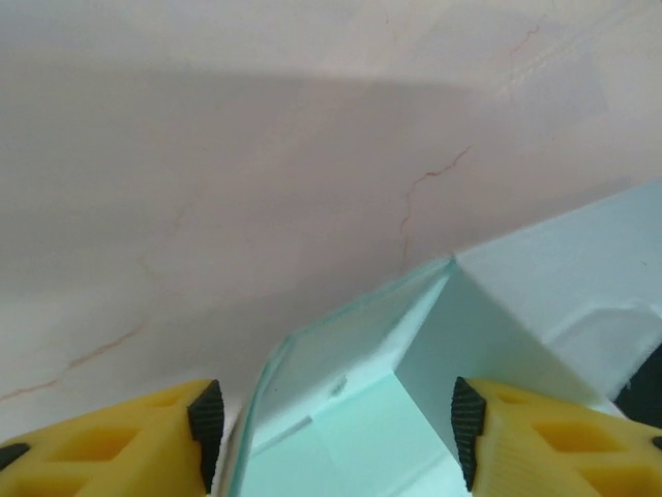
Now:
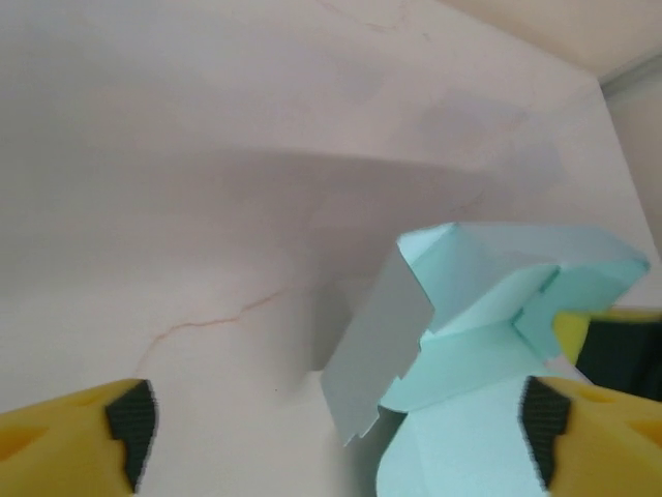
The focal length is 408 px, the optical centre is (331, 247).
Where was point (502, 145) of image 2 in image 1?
[498, 78]
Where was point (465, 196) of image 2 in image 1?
[438, 156]
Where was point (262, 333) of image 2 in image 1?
[98, 397]
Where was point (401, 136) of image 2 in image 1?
[338, 82]
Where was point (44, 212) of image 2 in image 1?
out of view
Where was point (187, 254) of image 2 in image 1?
out of view
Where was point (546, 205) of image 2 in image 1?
[562, 154]
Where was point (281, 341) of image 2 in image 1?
hidden
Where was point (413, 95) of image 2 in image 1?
[359, 21]
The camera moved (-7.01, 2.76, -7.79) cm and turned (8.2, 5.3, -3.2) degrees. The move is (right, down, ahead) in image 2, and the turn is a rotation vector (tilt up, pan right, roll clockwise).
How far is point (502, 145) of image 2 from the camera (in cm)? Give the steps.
In image 1: (498, 78)
Lens distortion: small
With the camera's turn undone = (498, 78) rotated by (-8.2, -5.3, 3.2) degrees = (456, 155)
Parallax in x = 456 - 502 = -46 px
Pixels from centre = 456 - 331 = 125 px
Depth = (focal length × move right - pixels from centre × move ahead) / parallax = (408 × (-7.01) - 125 × (-7.79)) / (-46) = (-2860.08 - (-973.75)) / (-46) = -1886.33 / (-46) = 41.0 cm
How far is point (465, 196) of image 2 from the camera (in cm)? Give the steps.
In image 1: (438, 156)
Lens distortion: small
With the camera's turn undone = (438, 156) rotated by (-8.2, -5.3, 3.2) degrees = (400, 222)
Parallax in x = 400 - 465 = -65 px
Pixels from centre = 400 - 331 = 69 px
Depth = (focal length × move right - pixels from centre × move ahead) / parallax = (408 × (-7.01) - 69 × (-7.79)) / (-65) = (-2860.08 - (-537.51)) / (-65) = -2322.57 / (-65) = 35.7 cm
